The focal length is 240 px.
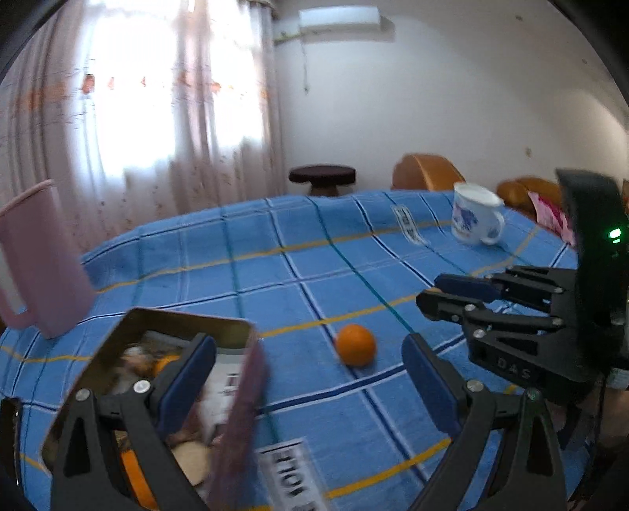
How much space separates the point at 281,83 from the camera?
1946mm

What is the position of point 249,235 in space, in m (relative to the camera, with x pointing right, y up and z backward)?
(-0.090, 0.052, -0.365)

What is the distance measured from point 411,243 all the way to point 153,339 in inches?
15.75

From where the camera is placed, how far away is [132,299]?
276mm

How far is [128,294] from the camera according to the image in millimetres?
286

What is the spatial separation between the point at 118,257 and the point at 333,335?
0.375 meters

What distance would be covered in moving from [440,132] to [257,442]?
8.916ft

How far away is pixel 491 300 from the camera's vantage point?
0.140 m

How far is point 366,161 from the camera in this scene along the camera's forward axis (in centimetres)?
224.5

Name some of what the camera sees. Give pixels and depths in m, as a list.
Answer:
- orange (356, 344): 0.184 m
- box (236, 326): 0.185 m

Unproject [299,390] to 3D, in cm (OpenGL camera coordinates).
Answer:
(-0.7, -9.8, -17.6)

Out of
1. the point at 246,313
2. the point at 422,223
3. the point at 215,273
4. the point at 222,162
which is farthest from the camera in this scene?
the point at 222,162

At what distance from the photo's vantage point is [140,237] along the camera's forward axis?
1.101ft

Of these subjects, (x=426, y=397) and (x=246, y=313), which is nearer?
(x=426, y=397)

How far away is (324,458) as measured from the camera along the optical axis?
0.125m

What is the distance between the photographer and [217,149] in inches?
55.09

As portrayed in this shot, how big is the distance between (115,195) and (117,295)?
2.660ft

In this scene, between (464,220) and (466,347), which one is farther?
(464,220)
